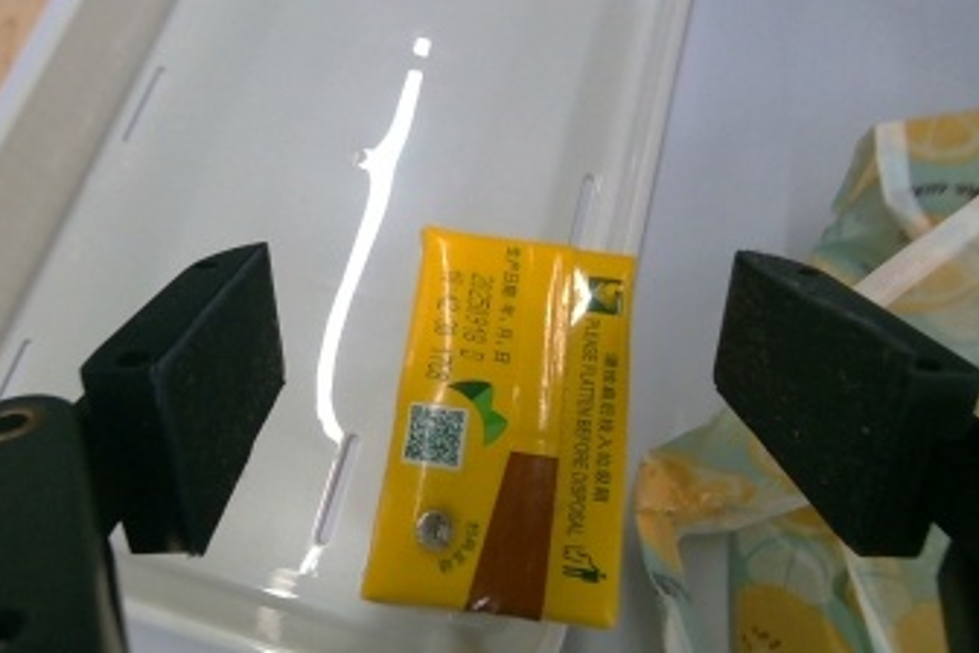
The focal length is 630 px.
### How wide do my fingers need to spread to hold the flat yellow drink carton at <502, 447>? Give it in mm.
37 millimetres

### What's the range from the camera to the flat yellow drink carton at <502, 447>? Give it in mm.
102 millimetres

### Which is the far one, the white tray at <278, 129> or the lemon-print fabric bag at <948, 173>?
The white tray

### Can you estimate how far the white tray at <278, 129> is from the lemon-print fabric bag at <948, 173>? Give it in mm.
213 millimetres

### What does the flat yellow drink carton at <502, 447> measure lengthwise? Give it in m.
0.061 metres

